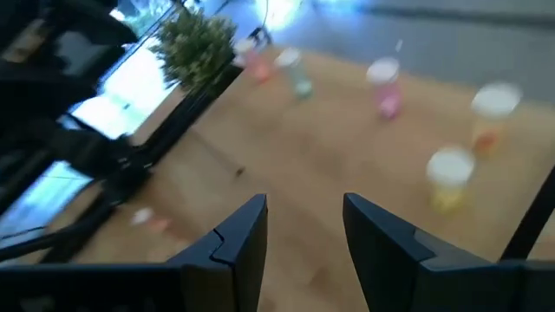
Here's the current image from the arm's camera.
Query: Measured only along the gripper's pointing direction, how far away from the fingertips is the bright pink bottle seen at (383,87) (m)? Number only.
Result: 0.171
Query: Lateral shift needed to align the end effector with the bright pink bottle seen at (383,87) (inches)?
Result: right by 3.2
